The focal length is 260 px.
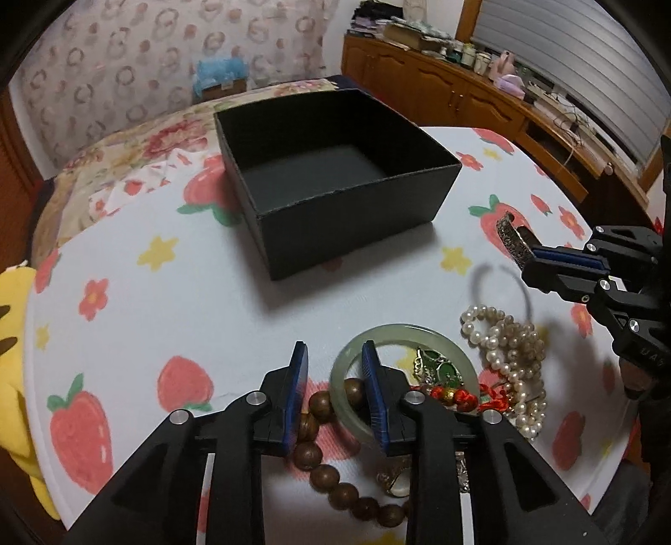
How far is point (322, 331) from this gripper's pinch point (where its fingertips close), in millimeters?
14

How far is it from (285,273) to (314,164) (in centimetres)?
11.4

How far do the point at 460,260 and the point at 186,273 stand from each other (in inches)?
7.37

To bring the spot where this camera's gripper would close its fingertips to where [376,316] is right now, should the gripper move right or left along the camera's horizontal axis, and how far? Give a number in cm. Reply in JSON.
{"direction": "right", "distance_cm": 2.3}

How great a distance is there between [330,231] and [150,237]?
0.139 m

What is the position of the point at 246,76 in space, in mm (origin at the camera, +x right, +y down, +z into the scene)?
(-586, -1380, 1215)

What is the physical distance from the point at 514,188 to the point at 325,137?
22.3 centimetres

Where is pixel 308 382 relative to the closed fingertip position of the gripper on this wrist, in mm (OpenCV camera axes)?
(-13, 15, -7)

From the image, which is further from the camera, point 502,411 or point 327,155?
point 327,155

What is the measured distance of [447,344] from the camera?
0.131 metres

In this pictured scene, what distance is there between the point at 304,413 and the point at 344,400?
2.0 centimetres

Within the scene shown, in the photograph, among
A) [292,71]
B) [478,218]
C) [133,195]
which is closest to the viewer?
[478,218]

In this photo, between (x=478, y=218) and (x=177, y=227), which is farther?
(x=478, y=218)

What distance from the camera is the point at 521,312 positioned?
156 mm

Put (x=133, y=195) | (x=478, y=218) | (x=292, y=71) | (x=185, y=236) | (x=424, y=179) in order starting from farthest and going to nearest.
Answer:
(x=292, y=71) → (x=133, y=195) → (x=478, y=218) → (x=185, y=236) → (x=424, y=179)

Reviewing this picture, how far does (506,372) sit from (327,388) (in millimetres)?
110

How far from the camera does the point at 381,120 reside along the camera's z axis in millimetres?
177

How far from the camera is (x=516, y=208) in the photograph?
21.5cm

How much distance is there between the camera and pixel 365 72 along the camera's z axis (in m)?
1.438

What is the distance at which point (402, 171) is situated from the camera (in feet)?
0.606

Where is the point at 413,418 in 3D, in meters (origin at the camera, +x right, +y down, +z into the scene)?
(0.024, 0.042, 0.070)

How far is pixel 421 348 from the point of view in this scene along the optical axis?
135 millimetres

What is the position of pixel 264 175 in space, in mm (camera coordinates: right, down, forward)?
(-58, -90, 193)

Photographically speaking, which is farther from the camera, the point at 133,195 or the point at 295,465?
the point at 133,195

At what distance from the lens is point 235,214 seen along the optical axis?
0.170 meters

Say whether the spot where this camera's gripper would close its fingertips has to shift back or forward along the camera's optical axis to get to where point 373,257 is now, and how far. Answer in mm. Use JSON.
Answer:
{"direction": "forward", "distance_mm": 33}

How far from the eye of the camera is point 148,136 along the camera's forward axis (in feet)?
2.345
